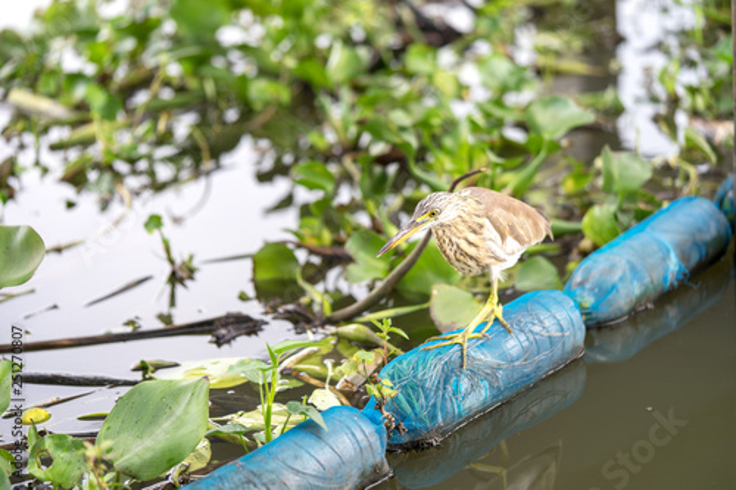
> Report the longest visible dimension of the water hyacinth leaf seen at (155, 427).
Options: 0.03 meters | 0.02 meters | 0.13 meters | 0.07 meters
0.13 meters
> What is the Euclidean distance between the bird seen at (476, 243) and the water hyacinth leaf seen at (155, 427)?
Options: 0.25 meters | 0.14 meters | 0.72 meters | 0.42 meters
0.42 meters
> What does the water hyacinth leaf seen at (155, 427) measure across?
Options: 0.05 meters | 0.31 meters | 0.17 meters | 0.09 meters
0.09 meters
